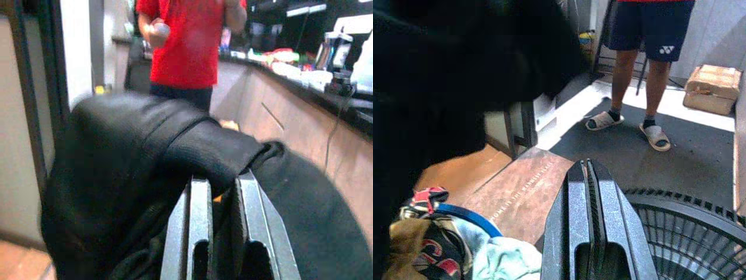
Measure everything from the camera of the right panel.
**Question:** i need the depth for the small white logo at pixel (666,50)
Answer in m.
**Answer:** It's about 1.038 m away.

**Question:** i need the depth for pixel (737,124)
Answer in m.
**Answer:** It's about 1.308 m away.

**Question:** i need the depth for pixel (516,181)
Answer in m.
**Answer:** It's about 1.047 m away.

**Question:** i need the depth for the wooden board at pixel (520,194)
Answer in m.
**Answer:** It's about 0.993 m away.

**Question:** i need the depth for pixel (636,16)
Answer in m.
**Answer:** It's about 1.029 m away.

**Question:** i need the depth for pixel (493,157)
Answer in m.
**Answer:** It's about 1.173 m away.

